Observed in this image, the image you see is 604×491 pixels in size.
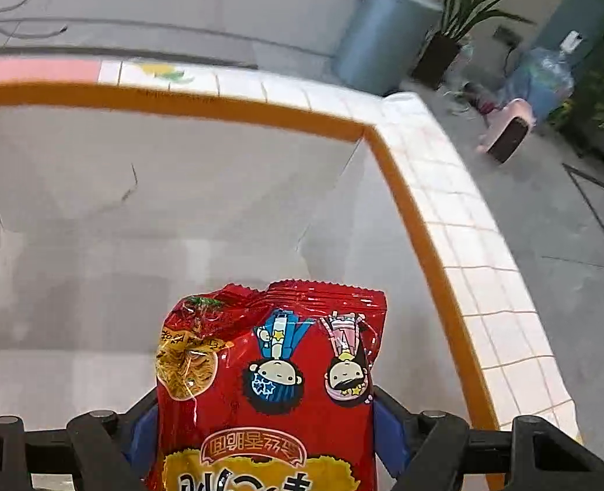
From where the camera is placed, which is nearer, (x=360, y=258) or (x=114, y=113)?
(x=114, y=113)

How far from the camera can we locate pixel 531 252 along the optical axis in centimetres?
120.0

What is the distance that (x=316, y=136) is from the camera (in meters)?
0.22

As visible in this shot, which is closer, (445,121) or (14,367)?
(14,367)

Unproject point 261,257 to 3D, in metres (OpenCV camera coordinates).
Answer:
(-0.026, 0.007, 0.280)

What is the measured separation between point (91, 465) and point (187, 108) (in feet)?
0.52

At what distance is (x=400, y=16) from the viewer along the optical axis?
1162mm

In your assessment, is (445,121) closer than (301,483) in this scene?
No

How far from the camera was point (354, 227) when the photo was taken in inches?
9.38

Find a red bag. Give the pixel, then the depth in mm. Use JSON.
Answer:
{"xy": [271, 398], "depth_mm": 111}

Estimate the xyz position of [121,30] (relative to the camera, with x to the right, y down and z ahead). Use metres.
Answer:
(-0.548, -0.689, 1.162)

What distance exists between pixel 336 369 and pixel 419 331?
7.9cm

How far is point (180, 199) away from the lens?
9.27 inches

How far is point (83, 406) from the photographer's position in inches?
7.22

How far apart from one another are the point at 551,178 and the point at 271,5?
1303 millimetres

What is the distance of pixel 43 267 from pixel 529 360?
372 mm

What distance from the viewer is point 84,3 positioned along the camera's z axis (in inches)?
42.70

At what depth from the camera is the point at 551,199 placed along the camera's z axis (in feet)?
4.93

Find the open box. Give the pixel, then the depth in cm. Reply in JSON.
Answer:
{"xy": [416, 229], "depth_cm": 19.2}
